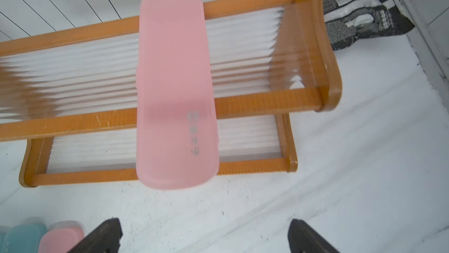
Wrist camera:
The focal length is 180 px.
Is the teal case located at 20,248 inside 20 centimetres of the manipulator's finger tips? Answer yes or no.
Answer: no
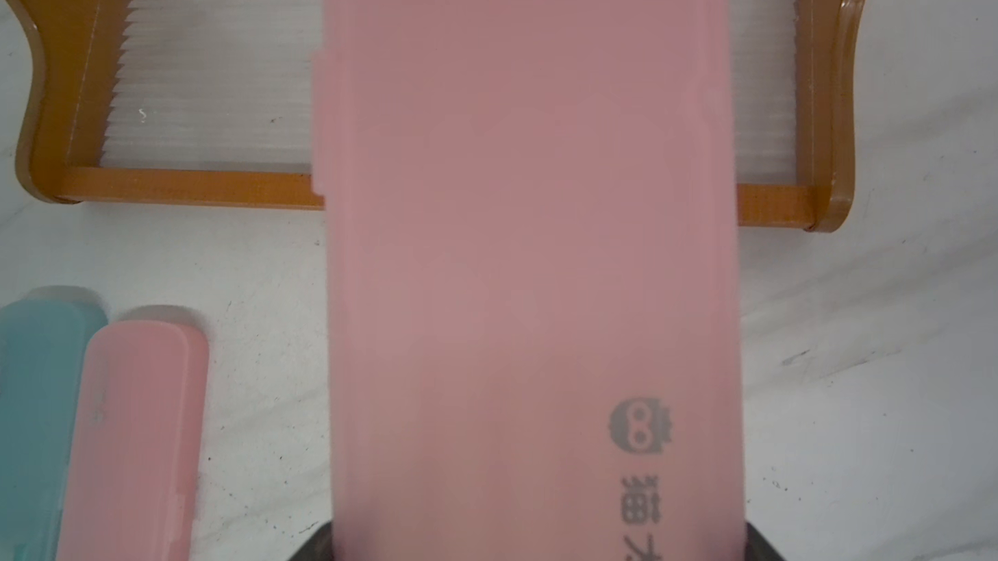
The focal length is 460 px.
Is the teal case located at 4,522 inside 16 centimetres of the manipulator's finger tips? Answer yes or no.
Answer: no
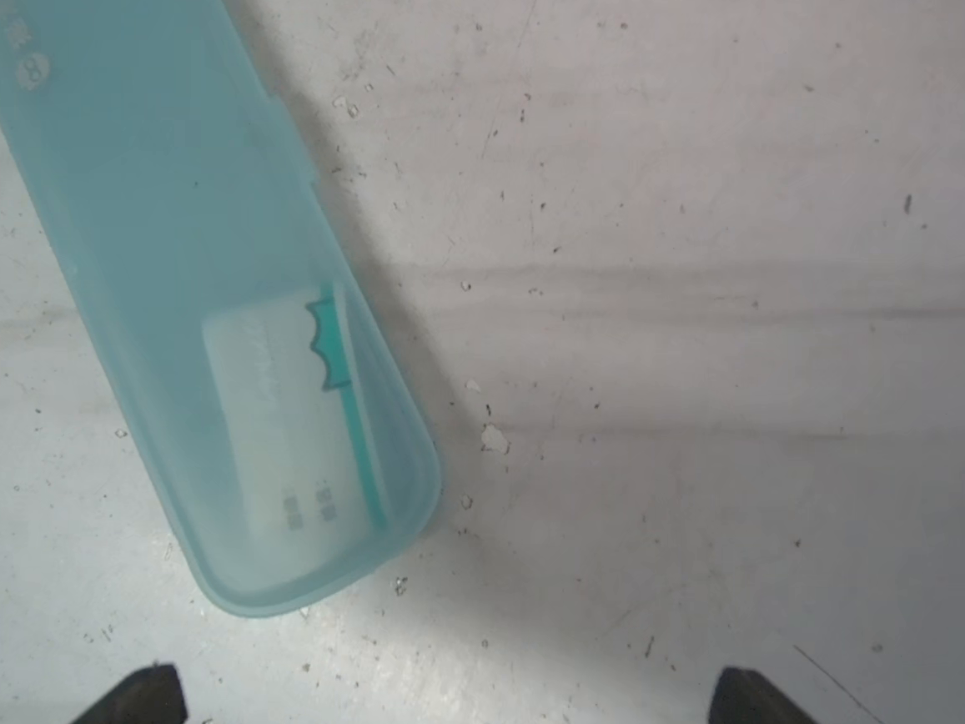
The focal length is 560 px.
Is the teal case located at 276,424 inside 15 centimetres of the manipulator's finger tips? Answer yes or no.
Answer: yes
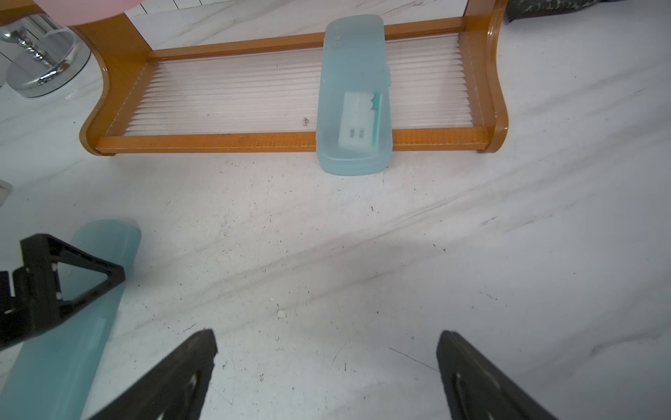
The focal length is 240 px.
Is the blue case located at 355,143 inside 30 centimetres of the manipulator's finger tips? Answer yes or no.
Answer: yes
